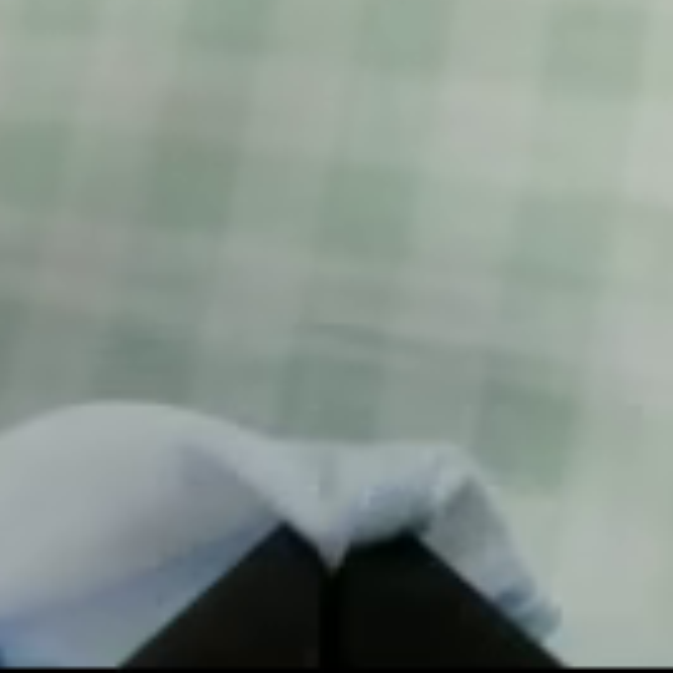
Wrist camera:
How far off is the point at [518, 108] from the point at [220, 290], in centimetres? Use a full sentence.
The Euclidean distance from the point at [220, 290] to the point at [518, 108] measures 13.9 cm.
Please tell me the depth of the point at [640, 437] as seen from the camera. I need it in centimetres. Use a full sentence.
The camera is separated from the point at [640, 437] by 42.7 cm.
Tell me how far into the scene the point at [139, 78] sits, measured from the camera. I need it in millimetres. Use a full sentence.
The camera sees the point at [139, 78] at a depth of 486 mm.
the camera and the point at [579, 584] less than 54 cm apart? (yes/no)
Yes
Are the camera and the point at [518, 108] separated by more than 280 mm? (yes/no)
Yes
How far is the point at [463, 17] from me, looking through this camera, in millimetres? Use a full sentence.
Seen from the camera, the point at [463, 17] lies at a depth of 469 mm.
